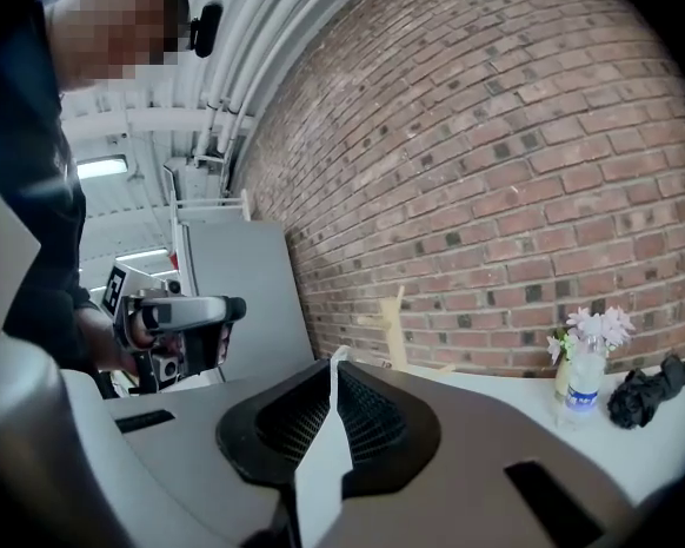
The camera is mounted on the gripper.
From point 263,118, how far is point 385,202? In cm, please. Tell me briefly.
Just about 143.6 centimetres.
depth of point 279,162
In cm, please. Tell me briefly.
Looks like 102.4 centimetres.
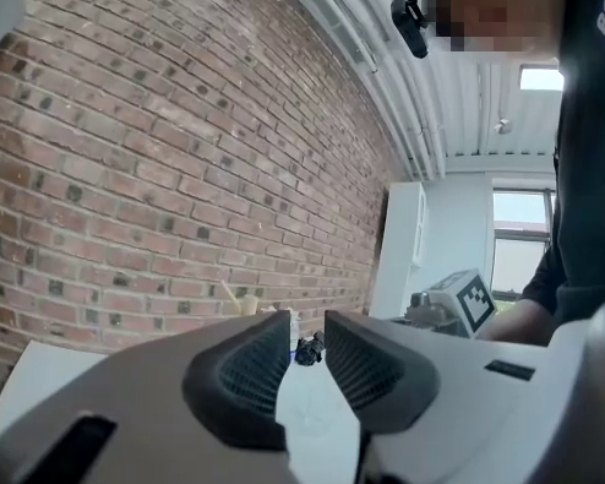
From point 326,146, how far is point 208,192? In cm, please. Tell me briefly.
Just about 66.0 centimetres.
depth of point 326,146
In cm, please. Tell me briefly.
Looks like 89.2 centimetres.
